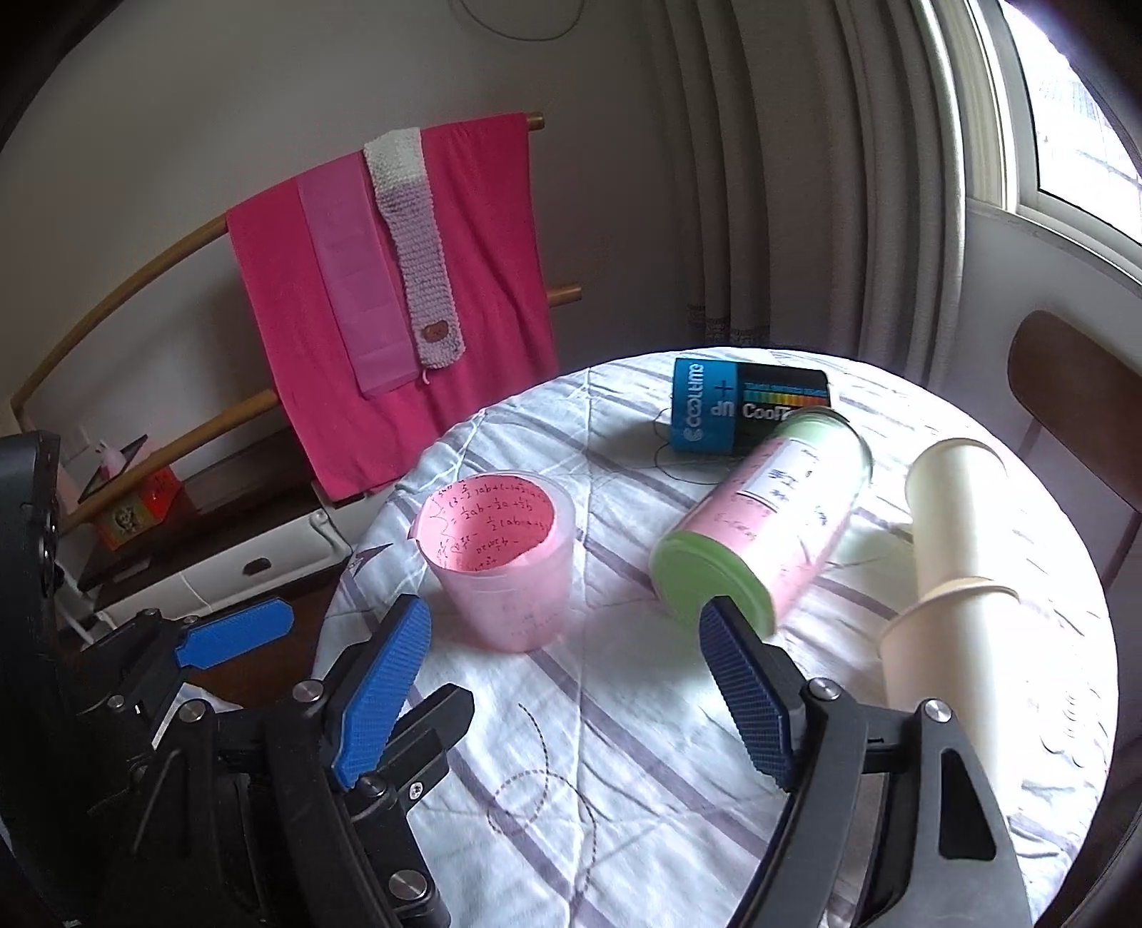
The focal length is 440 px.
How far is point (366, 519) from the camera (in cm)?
112.8
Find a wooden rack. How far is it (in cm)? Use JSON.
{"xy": [251, 407], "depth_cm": 84.5}
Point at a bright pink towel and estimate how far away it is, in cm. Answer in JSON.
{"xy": [358, 442], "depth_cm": 98.5}
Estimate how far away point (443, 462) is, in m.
0.341
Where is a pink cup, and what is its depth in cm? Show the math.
Position in the image: (493, 536)
Opposite edges: (485, 647), (496, 473)
Span in the image = √((496 − 485)² + (647 − 473)²) = 174 px
Physical span ≈ 8.4 cm
Distance from the camera = focal length × physical span ÷ span in the image = 440 × 8.4 ÷ 174 = 21.2 cm
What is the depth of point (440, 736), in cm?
10.2
